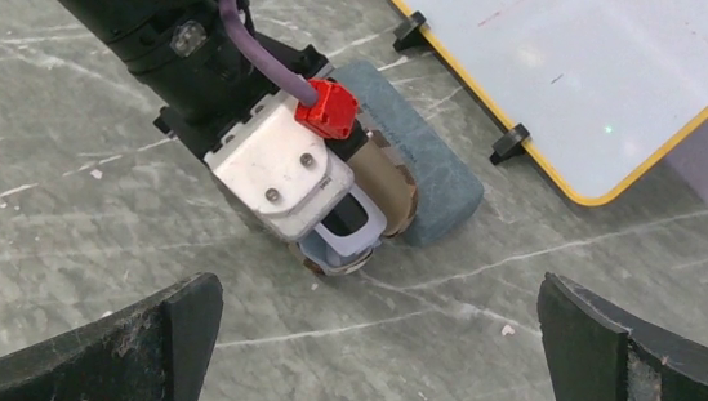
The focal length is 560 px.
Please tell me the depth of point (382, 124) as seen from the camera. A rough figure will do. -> 17 in
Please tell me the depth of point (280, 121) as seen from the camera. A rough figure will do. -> 9 in
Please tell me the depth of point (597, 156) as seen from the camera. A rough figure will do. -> 17 in
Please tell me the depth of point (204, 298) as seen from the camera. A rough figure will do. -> 5 in
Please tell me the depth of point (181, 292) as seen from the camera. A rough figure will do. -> 5 in
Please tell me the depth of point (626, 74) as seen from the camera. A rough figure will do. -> 16 in
